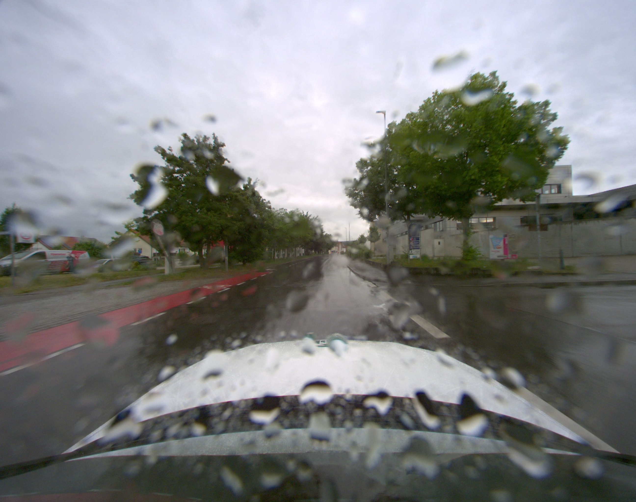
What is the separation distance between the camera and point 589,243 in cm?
1483

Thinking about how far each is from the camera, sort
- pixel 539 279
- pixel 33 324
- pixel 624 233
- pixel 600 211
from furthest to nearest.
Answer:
pixel 600 211 → pixel 624 233 → pixel 539 279 → pixel 33 324

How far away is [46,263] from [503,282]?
27416 mm

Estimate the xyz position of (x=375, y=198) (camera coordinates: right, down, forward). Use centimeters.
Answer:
(425, -402, 1905)

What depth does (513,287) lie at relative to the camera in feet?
25.9

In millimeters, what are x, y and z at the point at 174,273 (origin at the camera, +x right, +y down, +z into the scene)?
(-8874, 1442, 14290)

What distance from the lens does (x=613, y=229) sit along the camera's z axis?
1423 centimetres

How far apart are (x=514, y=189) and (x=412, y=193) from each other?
17.6 feet

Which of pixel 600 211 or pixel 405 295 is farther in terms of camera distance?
pixel 600 211

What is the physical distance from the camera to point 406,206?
17.3 m

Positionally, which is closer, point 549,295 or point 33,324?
point 33,324

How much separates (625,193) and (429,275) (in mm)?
41859

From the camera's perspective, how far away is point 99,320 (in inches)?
214

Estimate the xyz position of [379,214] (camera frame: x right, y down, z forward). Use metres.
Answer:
(4.35, -2.66, 18.25)

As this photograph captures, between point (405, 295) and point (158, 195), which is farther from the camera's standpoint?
point (158, 195)

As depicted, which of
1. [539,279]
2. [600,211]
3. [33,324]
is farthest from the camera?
[600,211]

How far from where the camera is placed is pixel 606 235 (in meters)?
14.4

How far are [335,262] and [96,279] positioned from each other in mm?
49368

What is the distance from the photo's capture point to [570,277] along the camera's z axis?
8.15m

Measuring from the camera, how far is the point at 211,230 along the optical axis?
13.8 metres

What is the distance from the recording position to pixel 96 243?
48.8 m

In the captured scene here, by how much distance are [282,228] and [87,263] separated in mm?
17210

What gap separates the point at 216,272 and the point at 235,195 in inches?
206
